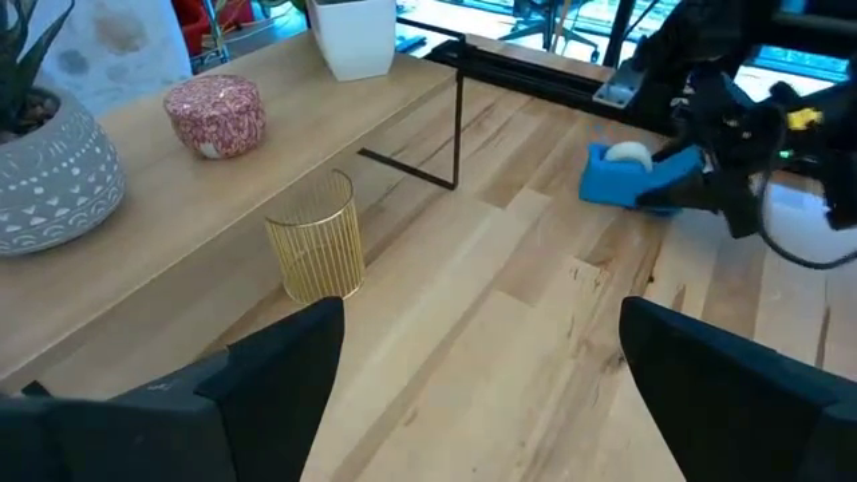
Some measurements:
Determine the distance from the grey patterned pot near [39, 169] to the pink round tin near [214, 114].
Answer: 4.0 inches.
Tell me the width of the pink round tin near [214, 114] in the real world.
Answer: 2.4 inches.
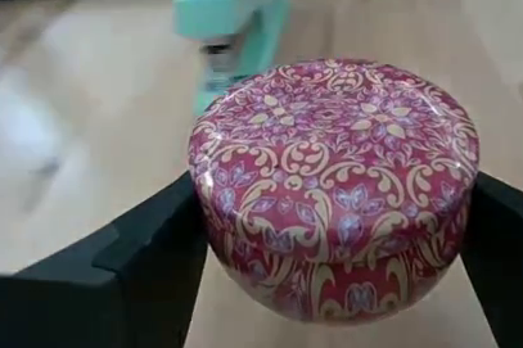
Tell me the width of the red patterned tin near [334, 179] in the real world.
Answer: 2.1 inches.
